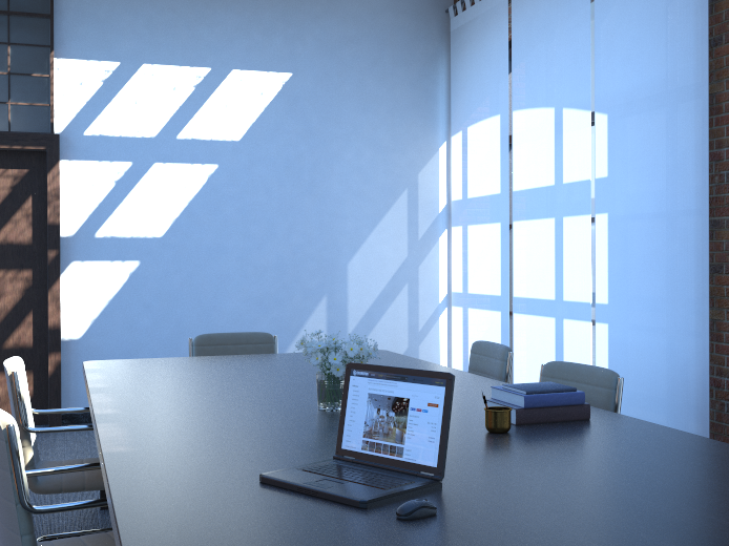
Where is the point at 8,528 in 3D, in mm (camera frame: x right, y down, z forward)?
(-1084, 780, 2881)

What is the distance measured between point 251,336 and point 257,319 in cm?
252

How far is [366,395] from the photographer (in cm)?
253

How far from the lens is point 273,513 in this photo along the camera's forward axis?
6.84 ft

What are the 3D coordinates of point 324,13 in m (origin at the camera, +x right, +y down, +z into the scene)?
(-0.37, -2.39, 8.57)

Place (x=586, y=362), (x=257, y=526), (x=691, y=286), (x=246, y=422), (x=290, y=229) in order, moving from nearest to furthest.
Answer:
(x=257, y=526)
(x=246, y=422)
(x=691, y=286)
(x=586, y=362)
(x=290, y=229)

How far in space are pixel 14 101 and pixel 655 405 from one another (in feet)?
18.2

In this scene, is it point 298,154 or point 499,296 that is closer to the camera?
point 499,296

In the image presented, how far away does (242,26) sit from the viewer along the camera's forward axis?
328 inches

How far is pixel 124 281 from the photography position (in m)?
8.05

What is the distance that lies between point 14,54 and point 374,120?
3155 mm

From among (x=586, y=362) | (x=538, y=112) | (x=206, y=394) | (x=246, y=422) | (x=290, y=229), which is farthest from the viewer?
(x=290, y=229)

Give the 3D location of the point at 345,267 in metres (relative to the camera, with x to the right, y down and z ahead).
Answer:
(-0.18, -0.05, 8.66)

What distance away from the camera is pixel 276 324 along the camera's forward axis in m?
8.47

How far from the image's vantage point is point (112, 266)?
8022mm

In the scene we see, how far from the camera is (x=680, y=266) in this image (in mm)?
5554

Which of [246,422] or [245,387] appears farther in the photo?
[245,387]

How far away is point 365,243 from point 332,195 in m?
0.54

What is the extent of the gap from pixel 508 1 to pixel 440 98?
4.28 ft

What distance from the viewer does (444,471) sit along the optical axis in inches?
90.7

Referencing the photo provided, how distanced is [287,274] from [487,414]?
5.60 meters

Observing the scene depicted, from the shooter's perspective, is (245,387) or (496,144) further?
(496,144)

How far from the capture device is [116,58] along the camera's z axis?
8.01 m
